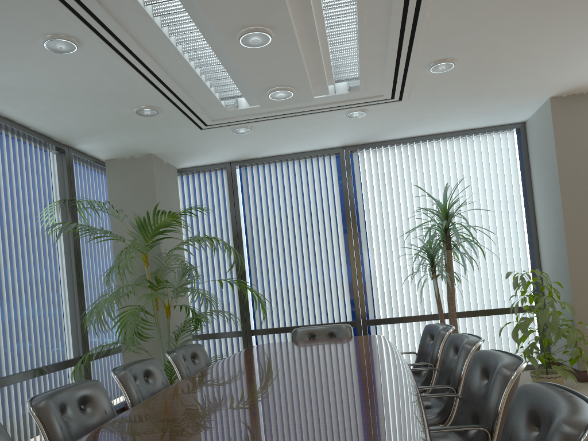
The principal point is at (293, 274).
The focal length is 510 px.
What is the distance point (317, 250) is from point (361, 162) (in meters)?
1.28

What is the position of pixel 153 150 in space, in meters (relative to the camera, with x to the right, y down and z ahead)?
(-1.64, -1.45, 5.91)

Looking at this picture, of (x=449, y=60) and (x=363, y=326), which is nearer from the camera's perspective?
(x=449, y=60)

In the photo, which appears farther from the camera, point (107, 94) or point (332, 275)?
point (332, 275)

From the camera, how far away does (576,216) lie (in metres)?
5.35

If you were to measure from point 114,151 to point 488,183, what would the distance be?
15.0 ft

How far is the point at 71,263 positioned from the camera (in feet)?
17.6

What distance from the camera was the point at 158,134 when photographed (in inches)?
212

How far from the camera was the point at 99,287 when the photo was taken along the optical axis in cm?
600

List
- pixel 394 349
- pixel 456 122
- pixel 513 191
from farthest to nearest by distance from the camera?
pixel 513 191 → pixel 456 122 → pixel 394 349

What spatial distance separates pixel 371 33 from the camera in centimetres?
362

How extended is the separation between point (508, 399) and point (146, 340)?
13.6ft

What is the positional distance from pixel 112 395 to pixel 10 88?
3.60 metres

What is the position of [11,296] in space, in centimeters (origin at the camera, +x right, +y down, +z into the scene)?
(-252, 20, 452)

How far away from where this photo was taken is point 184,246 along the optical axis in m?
6.98

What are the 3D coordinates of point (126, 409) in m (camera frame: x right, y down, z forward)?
(-2.00, 1.61, 6.02)

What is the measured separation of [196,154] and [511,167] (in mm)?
3957

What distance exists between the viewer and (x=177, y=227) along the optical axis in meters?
6.61

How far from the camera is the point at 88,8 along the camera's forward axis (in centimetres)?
297

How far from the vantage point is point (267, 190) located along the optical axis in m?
6.82

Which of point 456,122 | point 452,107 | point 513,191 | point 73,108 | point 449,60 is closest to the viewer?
point 449,60

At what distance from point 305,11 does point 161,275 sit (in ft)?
11.5

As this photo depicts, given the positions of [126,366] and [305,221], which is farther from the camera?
[305,221]
